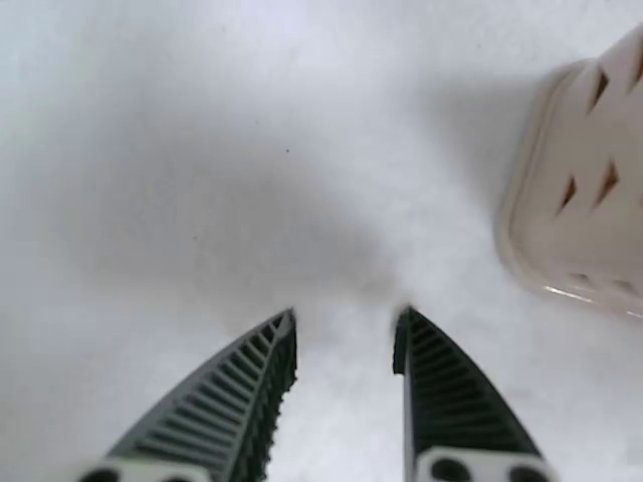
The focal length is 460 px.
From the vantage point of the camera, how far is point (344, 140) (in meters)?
0.14

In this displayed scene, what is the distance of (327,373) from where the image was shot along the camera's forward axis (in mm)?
152

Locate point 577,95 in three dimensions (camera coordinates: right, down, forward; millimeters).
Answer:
(69, -36, 120)

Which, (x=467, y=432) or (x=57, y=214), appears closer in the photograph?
(x=467, y=432)

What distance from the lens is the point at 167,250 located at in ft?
0.49

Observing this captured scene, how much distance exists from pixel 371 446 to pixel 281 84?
0.12m

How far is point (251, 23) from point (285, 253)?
0.239ft

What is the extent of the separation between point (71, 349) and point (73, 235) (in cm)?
3.8

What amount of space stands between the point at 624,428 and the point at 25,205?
8.29 inches

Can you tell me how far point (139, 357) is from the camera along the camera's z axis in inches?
6.01

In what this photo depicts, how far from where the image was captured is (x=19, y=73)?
146mm

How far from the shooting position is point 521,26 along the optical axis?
14.2 cm

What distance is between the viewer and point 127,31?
0.472 ft

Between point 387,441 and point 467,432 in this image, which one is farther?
point 387,441

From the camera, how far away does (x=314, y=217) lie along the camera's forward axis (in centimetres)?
14.8

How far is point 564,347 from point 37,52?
0.19 m

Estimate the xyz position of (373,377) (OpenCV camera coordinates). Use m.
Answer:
(0.020, 0.047, 0.152)

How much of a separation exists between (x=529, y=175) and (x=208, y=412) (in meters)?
0.11

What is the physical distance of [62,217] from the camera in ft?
0.49

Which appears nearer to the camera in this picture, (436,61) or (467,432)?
(467,432)

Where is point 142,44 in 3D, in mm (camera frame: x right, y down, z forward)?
(-53, -60, 144)
